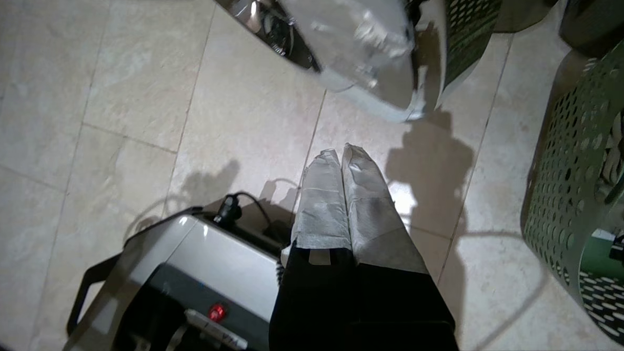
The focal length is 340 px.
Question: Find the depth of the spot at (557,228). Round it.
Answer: Roughly 44 centimetres

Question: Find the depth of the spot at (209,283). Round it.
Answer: Roughly 56 centimetres

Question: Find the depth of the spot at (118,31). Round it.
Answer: Roughly 97 centimetres

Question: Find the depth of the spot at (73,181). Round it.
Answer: Roughly 101 centimetres

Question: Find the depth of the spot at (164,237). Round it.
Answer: Roughly 58 centimetres

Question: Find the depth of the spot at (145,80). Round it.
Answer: Roughly 93 centimetres

